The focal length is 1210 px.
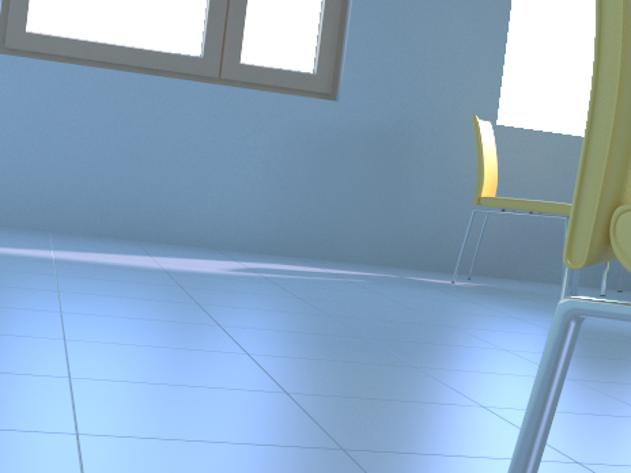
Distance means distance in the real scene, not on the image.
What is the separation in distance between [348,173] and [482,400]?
3.30 metres

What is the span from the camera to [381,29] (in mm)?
5396

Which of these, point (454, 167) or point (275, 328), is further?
point (454, 167)

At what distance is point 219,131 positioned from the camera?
5.27 m

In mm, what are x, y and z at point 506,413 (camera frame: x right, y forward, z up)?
(328, 2061, -305)

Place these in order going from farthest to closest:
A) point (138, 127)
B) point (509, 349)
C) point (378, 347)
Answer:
point (138, 127)
point (509, 349)
point (378, 347)

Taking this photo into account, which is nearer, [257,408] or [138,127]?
[257,408]

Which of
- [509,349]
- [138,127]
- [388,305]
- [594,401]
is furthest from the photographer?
[138,127]

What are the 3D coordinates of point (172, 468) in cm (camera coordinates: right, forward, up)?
(-17, 145, -27)

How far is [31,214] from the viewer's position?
5.13m

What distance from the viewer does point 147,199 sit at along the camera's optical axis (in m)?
5.23

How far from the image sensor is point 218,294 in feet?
11.3

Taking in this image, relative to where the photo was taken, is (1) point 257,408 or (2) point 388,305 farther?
(2) point 388,305

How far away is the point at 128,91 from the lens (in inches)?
204

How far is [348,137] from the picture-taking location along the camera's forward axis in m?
5.40

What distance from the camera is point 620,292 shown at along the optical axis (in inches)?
220

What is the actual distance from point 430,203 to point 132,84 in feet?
4.70

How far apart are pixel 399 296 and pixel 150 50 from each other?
6.08 ft

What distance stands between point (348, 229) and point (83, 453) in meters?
3.99

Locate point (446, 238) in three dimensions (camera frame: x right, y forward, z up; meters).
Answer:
(0.61, 5.54, -0.01)

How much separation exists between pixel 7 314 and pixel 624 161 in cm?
209

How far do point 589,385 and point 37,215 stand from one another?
10.4 ft

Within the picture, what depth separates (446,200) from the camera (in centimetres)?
553
